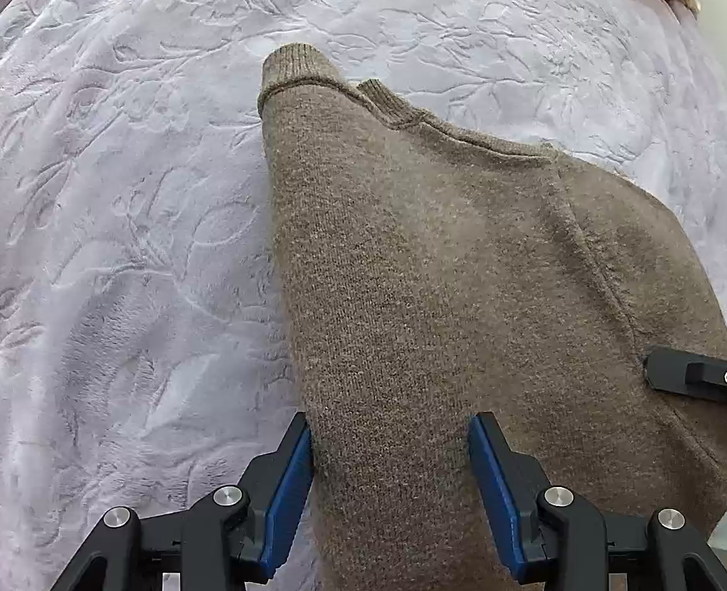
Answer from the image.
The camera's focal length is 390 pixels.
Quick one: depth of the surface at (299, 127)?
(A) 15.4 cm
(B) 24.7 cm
(A)
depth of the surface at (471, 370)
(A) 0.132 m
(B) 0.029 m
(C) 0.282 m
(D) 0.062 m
(A)
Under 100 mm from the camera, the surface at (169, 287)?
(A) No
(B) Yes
(A)
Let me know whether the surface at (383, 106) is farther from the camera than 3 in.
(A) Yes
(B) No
(A)
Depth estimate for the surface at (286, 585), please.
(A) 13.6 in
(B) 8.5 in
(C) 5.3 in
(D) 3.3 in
(C)
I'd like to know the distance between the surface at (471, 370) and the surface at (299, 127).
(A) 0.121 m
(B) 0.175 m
(A)
